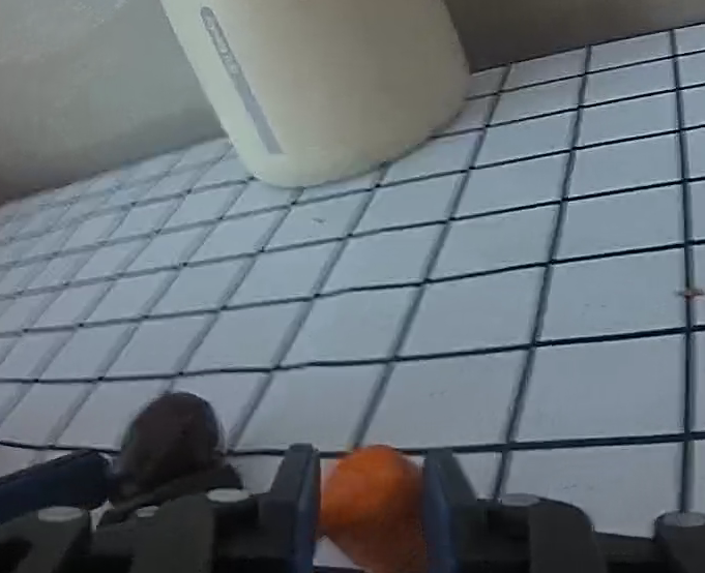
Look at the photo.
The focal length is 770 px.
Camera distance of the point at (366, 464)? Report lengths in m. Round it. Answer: Approximately 0.13 metres
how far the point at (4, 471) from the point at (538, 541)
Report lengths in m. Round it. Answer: Approximately 0.27 metres
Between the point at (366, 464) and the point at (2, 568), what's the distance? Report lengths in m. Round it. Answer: Approximately 0.07 metres
